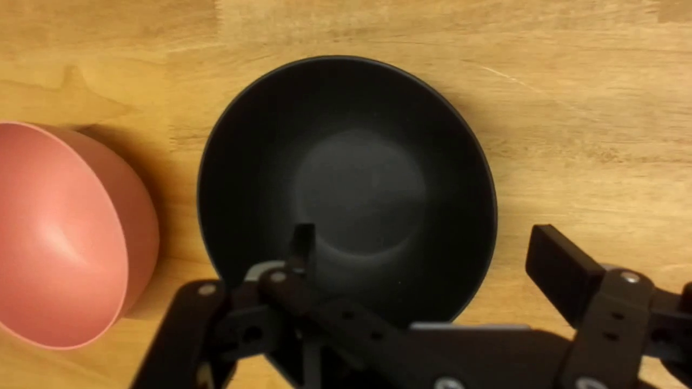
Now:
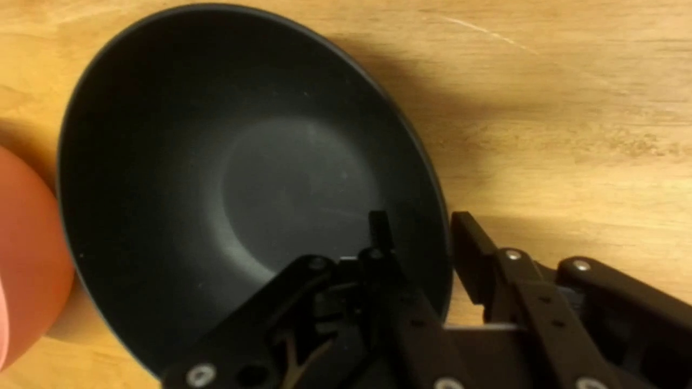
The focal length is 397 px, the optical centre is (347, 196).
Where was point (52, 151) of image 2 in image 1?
[148, 153]
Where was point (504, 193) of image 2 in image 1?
[517, 188]
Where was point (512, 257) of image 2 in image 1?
on the gripper
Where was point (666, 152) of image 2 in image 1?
[623, 160]
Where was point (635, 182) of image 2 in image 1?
[604, 180]
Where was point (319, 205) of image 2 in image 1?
[378, 196]
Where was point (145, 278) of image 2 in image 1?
[246, 250]
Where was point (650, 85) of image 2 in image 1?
[613, 116]
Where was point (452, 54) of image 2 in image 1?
[483, 90]
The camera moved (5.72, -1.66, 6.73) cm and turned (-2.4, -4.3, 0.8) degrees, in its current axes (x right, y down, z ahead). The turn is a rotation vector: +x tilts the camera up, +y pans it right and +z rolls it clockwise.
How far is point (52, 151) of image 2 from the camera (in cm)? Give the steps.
Match in image 1: (148, 153)
Lens distortion: small
With the camera's turn undone = (148, 153) rotated by (2.4, 4.3, -0.8) degrees = (182, 140)
Parallax in x = 182 - 52 = 130 px
Pixels from centre = 182 - 347 = -165 px
Depth = (focal length * move right - pixels from centre * move ahead) / parallax = (397 * 5.72 - (-165) * 6.73) / 130 = (2270.84 - (-1110.45)) / 130 = 3381.29 / 130 = 26.0 cm
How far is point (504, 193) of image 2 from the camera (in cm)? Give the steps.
Match in image 1: (517, 188)
Lens distortion: small
With the camera's turn undone = (517, 188) rotated by (2.4, 4.3, -0.8) degrees = (554, 168)
Parallax in x = 554 - 504 = 50 px
Pixels from centre = 554 - 347 = 207 px
Depth = (focal length * move right - pixels from centre * move ahead) / parallax = (397 * 5.72 - 207 * 6.73) / 50 = (2270.84 - 1393.11) / 50 = 877.73 / 50 = 17.6 cm
